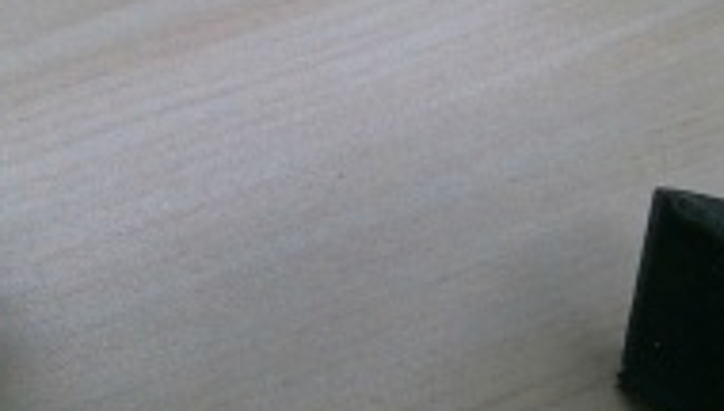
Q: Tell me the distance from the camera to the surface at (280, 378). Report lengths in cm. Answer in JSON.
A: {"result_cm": 10.1}
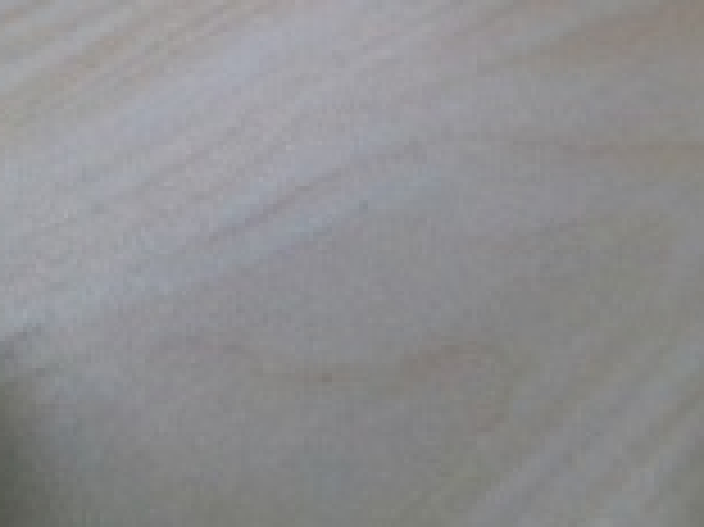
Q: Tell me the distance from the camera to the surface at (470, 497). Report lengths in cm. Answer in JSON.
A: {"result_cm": 9.5}
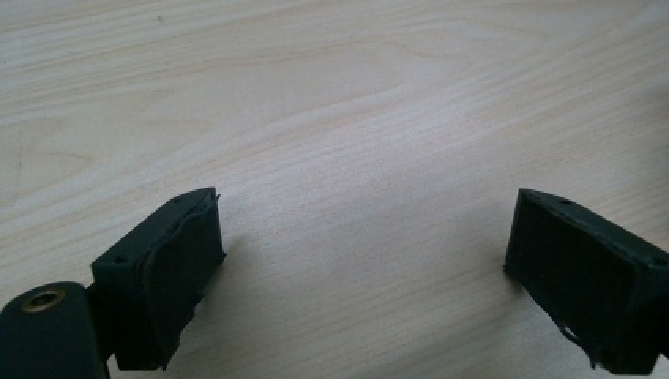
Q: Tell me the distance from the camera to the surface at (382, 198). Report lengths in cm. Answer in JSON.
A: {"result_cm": 11.1}
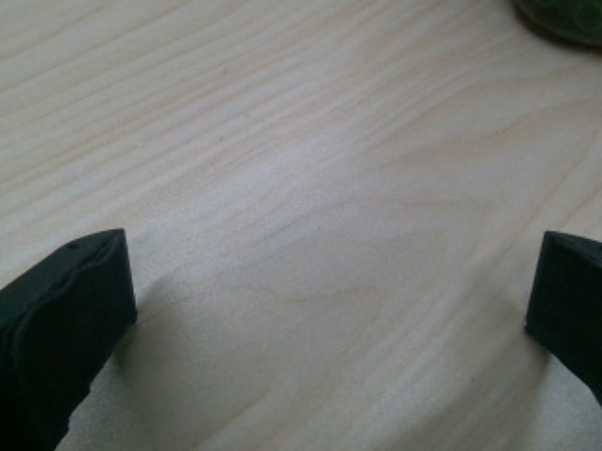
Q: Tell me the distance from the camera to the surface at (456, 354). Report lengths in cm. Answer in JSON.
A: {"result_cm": 9.3}
